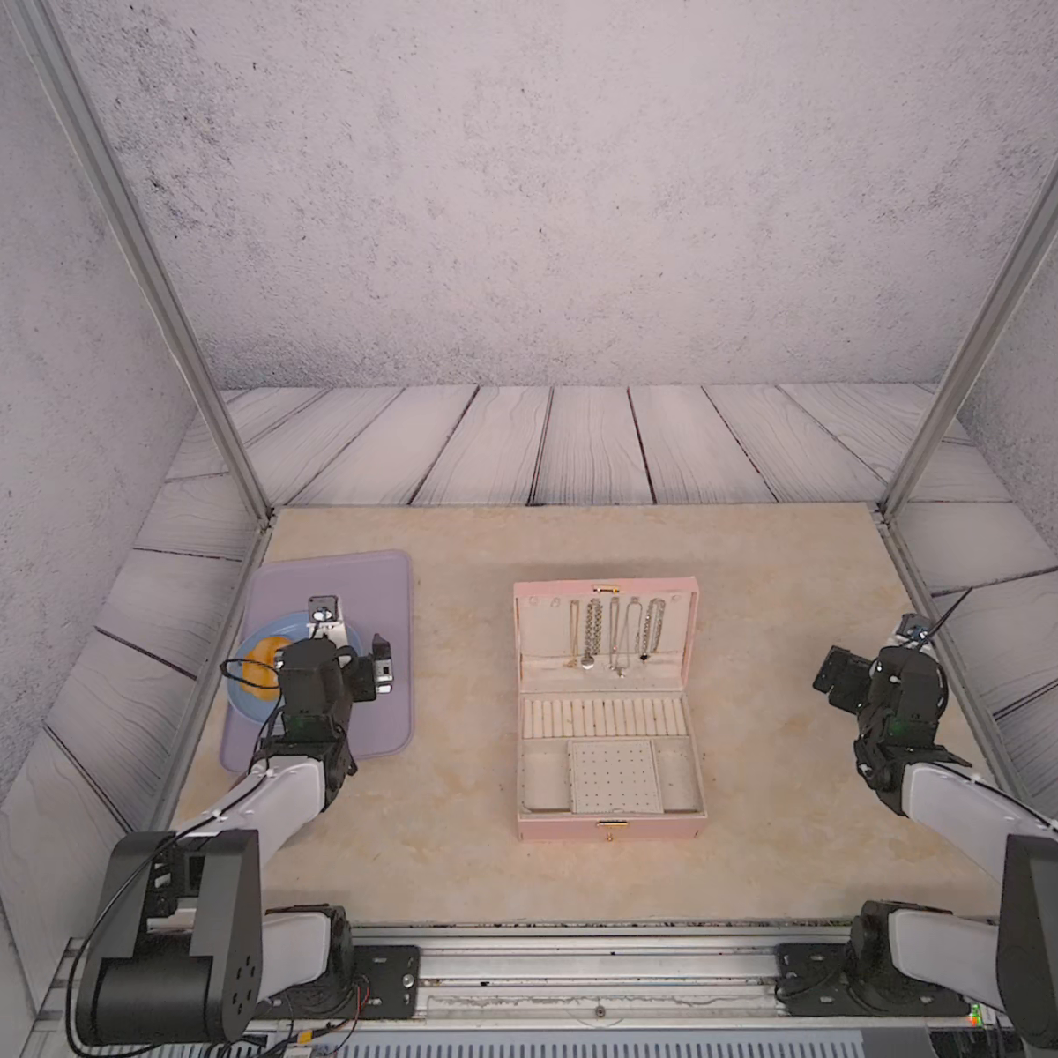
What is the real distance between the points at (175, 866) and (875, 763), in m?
0.63
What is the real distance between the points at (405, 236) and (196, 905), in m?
0.81
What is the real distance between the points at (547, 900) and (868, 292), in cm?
93.8
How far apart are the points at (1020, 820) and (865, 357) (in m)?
0.76
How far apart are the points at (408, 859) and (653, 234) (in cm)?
88.0
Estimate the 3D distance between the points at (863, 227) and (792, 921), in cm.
89.7
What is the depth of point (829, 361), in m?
1.04
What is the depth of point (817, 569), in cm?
115.1
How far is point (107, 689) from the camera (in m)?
0.83
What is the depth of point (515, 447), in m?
1.17
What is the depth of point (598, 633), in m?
0.87
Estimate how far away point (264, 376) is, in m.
1.06
